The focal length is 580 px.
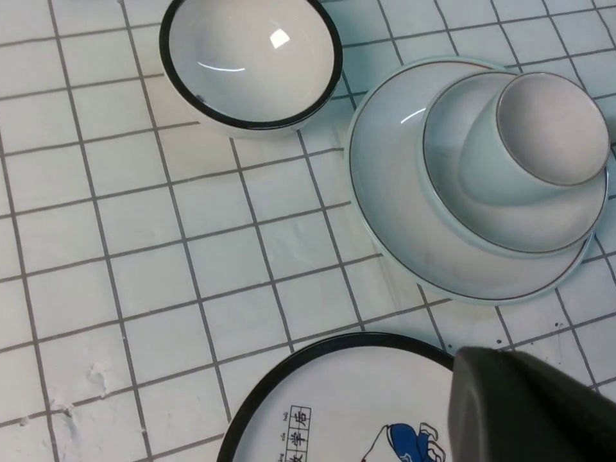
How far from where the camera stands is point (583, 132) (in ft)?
1.173

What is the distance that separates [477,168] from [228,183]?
0.159 m

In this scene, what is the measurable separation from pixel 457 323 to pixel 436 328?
16 mm

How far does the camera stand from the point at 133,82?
0.390 metres

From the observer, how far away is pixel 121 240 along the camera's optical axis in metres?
0.354

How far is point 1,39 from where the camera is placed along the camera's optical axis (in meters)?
0.379

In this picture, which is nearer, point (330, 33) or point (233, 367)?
point (233, 367)

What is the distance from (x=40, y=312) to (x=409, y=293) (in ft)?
0.753

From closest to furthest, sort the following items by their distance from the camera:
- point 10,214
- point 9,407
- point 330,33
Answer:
point 9,407 → point 10,214 → point 330,33

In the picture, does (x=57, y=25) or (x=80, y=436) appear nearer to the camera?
(x=80, y=436)

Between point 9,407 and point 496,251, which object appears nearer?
point 9,407

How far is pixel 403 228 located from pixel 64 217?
21.6cm

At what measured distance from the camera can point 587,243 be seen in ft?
1.337

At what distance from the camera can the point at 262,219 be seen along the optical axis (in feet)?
1.244

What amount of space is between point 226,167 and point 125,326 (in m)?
0.122

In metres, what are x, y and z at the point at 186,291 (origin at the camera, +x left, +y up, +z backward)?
(0.075, -0.037, -0.353)

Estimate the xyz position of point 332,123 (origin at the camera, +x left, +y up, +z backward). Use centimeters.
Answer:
(-1.7, 7.6, -41.4)

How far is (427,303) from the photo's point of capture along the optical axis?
1.267 feet

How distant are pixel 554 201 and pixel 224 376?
25.3 centimetres

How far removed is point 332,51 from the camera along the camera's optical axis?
1.216 feet

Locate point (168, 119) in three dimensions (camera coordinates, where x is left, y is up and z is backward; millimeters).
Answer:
(94, 75, -387)

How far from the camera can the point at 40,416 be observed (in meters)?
0.314

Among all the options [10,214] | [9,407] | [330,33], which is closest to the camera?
[9,407]
